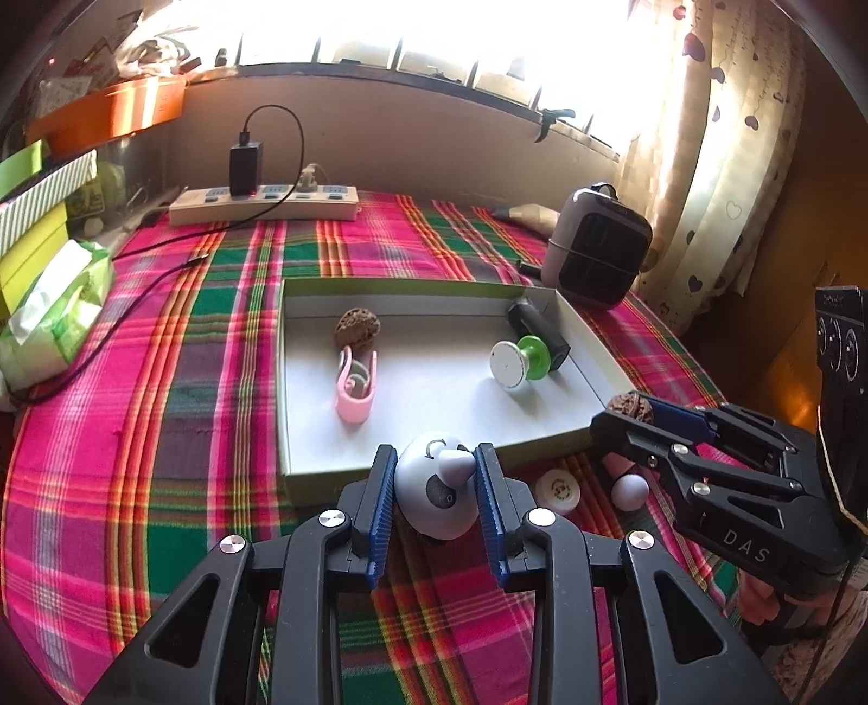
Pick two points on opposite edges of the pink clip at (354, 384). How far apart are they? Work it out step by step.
Physical span ~ 2.2 cm
Edge pixels: (337, 382), (375, 388)
Apparent span = sqrt((375 - 337)**2 + (388 - 382)**2) = 38 px
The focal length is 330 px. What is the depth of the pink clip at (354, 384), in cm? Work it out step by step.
Depth = focal length * physical span / apparent span = 330 * 2.2 / 38 = 19.1 cm
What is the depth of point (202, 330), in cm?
20.2
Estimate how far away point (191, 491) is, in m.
0.13
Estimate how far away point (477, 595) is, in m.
0.14
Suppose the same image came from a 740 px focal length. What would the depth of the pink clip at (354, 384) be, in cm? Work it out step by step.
Depth = focal length * physical span / apparent span = 740 * 2.2 / 38 = 42.8 cm
